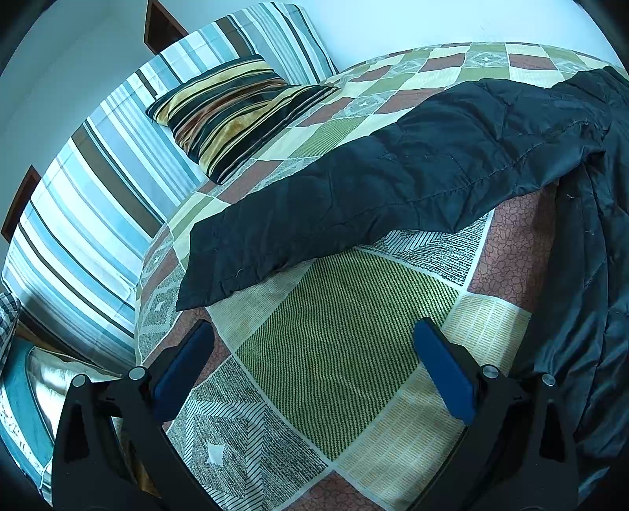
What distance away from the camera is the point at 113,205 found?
0.491 m

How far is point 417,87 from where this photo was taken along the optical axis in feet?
0.973

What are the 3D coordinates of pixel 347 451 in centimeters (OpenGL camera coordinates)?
(1.4, -8.5, -7.8)

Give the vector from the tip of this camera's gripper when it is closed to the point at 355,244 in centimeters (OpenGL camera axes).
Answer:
(2.6, 4.1, -2.1)

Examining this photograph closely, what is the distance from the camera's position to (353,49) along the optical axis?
0.659m

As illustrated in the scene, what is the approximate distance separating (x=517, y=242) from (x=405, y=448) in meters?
0.117

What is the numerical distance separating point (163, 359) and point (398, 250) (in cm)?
13.4

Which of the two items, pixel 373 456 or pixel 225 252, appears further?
pixel 225 252

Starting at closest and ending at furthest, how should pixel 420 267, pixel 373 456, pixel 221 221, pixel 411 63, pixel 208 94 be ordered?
1. pixel 373 456
2. pixel 420 267
3. pixel 221 221
4. pixel 411 63
5. pixel 208 94

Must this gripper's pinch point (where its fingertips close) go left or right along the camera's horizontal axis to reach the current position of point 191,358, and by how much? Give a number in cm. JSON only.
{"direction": "left", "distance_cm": 4.9}

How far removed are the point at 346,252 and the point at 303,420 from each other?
105 millimetres

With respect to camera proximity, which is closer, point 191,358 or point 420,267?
point 191,358

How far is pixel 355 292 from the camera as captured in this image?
137mm

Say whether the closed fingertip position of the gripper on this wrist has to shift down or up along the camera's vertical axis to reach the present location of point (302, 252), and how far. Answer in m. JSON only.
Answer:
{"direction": "up", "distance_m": 0.036}

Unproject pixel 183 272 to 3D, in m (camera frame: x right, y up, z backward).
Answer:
(-0.160, -0.022, -0.264)

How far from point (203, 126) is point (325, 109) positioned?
28.4 cm

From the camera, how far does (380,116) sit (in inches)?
11.02

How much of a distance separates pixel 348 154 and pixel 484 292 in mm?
165

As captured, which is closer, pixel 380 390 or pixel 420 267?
pixel 380 390

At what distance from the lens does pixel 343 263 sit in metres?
0.156

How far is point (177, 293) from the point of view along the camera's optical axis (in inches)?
9.54

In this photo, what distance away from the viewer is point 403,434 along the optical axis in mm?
74

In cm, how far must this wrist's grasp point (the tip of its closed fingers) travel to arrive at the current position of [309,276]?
3.9

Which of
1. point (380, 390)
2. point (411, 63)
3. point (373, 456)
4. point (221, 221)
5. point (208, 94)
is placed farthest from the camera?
point (208, 94)

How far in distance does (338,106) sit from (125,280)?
2.440 feet

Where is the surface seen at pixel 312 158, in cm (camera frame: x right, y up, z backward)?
(-0.4, 12.4, -29.5)

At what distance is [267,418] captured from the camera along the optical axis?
0.343 feet
